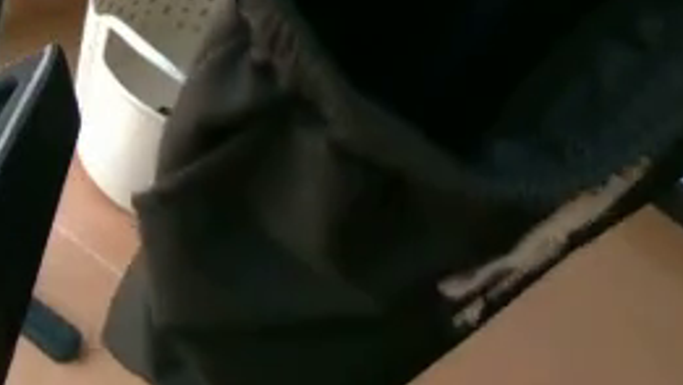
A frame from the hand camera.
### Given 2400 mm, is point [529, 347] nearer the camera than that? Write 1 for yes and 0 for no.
1

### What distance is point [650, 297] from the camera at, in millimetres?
1559 mm.

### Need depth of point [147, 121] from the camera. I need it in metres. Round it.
1.02 m.

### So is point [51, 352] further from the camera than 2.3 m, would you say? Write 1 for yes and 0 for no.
0

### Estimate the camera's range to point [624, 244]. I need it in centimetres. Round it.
159 cm.

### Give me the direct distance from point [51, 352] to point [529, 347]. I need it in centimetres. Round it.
73 cm.

